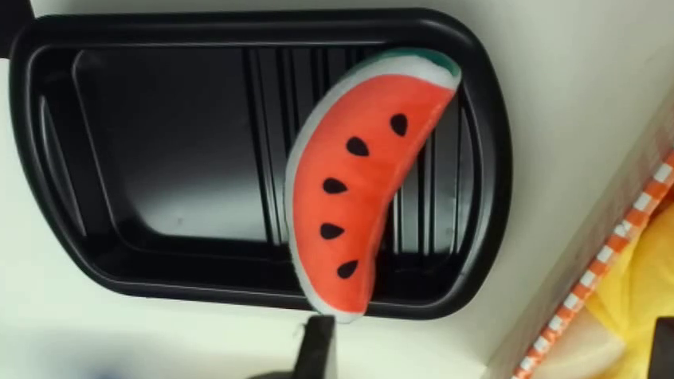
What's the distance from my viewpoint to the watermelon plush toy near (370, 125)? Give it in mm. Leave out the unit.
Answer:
240
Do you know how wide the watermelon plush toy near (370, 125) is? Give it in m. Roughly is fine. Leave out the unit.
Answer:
0.05
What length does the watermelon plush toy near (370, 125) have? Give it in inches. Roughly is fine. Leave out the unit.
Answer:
5
